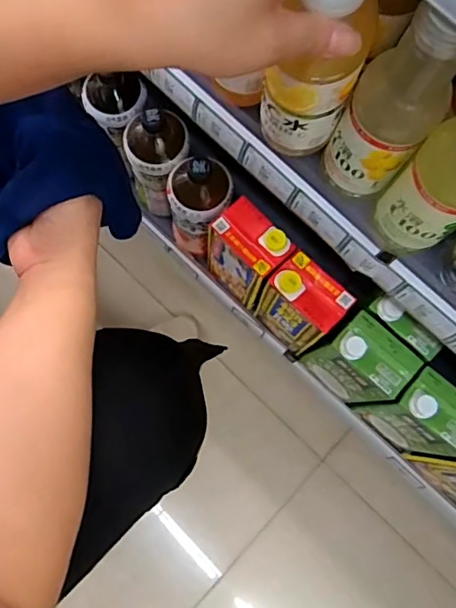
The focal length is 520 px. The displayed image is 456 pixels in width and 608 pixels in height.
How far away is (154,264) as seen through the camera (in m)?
0.923

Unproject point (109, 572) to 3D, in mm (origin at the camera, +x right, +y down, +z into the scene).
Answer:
(-181, 408, 790)

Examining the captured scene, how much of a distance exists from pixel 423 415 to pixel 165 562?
470 mm

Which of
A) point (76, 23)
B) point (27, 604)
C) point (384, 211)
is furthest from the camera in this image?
point (384, 211)

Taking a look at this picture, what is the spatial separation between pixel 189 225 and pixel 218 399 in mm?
338

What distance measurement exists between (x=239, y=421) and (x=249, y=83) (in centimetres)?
59.0

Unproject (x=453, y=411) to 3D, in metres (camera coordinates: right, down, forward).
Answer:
(0.248, 0.118, 0.579)

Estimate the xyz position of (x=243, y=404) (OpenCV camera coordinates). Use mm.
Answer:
(26, 171, 892)

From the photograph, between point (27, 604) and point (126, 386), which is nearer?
point (27, 604)

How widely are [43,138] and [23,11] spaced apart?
0.121 m

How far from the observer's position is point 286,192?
0.486 m

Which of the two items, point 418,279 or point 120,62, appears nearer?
point 120,62

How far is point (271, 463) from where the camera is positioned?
87.4 cm

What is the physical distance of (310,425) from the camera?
87.1 cm

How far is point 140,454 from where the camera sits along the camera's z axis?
1.417ft

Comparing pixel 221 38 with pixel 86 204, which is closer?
pixel 221 38

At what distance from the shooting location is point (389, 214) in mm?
419

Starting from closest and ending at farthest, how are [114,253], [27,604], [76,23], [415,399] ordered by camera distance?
[76,23], [27,604], [415,399], [114,253]

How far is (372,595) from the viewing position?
0.873 metres

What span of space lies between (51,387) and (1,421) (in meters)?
0.033

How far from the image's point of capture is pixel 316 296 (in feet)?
1.991

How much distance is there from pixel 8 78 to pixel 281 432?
0.744m

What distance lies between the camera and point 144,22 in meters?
0.236
